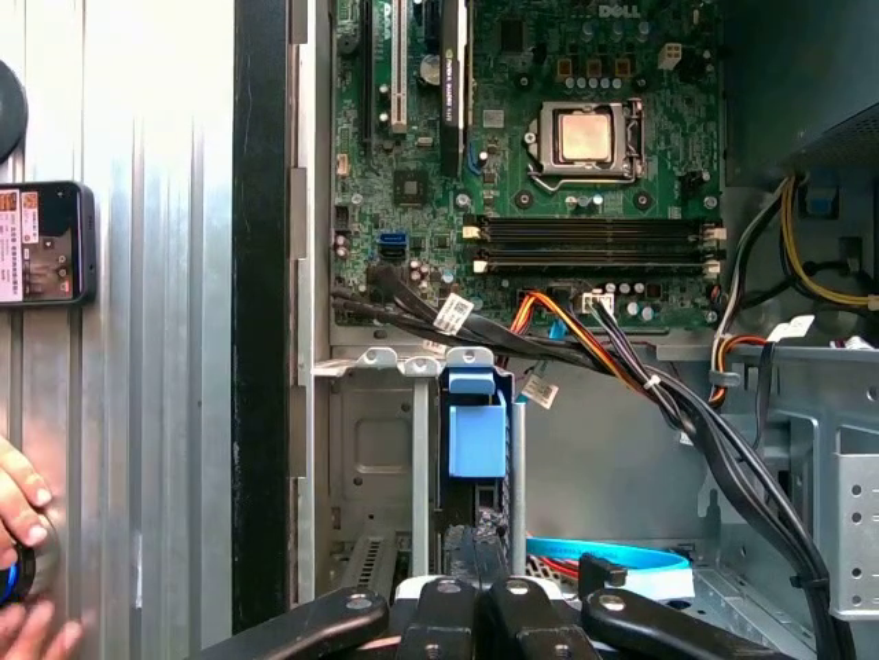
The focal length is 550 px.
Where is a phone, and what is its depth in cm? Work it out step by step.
Pixel: (47, 219)
Edges: (44, 183), (49, 304)
Size in the image = sqrt((49 - 44)^2 + (304 - 183)^2) = 121 px
Actual size ≈ 7.7 cm
Distance = focal length * actual size / size in the image = 550 * 7.7 / 121 = 35.0 cm
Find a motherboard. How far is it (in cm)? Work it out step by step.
Pixel: (526, 145)
Edges: (335, 166), (720, 166)
Size in the image = 720 - 335 = 385 px
Actual size ≈ 24.2 cm
Distance = focal length * actual size / size in the image = 550 * 24.2 / 385 = 34.6 cm
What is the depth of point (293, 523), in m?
0.187
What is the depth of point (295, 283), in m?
0.188
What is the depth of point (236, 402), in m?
0.181
